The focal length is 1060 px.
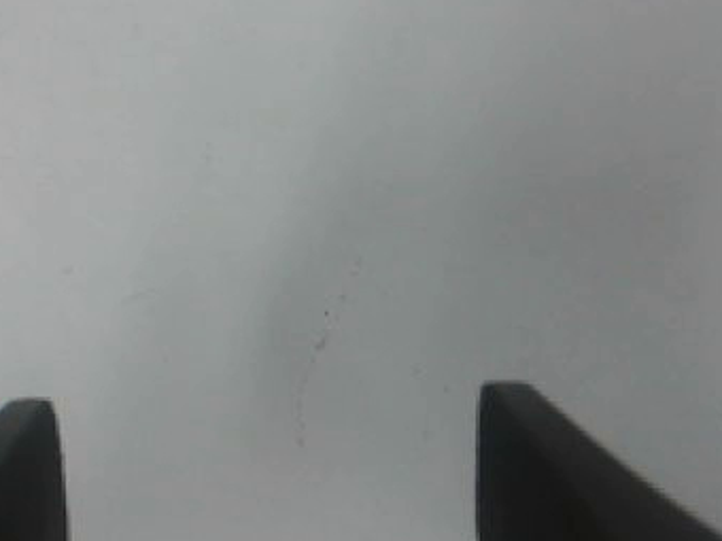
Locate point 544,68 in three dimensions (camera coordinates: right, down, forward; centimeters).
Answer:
(4.2, -4.6, 24.6)

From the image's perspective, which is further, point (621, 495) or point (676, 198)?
point (676, 198)

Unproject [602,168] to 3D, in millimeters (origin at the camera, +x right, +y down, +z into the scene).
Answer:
(55, -23, 248)

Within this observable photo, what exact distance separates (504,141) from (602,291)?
0.041 metres

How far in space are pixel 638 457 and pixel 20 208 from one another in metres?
0.150

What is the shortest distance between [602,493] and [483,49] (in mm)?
164

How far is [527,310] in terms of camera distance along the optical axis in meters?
0.248

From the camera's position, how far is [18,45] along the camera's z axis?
228mm

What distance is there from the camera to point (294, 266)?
9.51 inches

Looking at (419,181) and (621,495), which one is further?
(419,181)

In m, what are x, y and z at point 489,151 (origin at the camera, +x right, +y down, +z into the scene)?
(0.029, -0.027, 0.246)

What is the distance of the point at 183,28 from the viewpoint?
23.4 cm

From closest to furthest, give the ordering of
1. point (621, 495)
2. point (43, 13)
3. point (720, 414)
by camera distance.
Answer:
point (621, 495)
point (43, 13)
point (720, 414)

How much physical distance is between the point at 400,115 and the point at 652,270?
0.067 meters

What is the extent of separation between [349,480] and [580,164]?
8.9cm

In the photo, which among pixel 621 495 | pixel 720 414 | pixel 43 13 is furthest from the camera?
pixel 720 414

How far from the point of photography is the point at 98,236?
0.769 feet

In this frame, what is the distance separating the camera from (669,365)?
9.98 inches

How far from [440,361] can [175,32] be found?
0.096 meters

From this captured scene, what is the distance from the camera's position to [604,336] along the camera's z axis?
0.821 feet

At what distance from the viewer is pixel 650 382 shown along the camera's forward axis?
0.253 m

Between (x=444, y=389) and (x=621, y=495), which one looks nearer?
(x=621, y=495)

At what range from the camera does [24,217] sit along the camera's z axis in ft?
0.759
